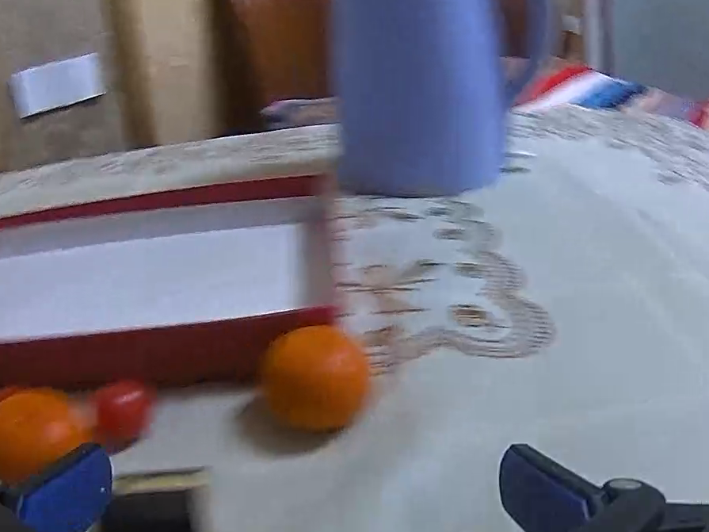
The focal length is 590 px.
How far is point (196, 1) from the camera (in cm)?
124.3
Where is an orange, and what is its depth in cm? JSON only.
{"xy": [314, 376], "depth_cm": 21.9}
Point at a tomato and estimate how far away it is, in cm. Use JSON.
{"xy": [121, 404], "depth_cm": 22.9}
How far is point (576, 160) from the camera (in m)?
0.524
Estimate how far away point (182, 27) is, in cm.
124.0
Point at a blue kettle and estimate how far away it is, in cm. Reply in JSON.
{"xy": [425, 93], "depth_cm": 43.9}
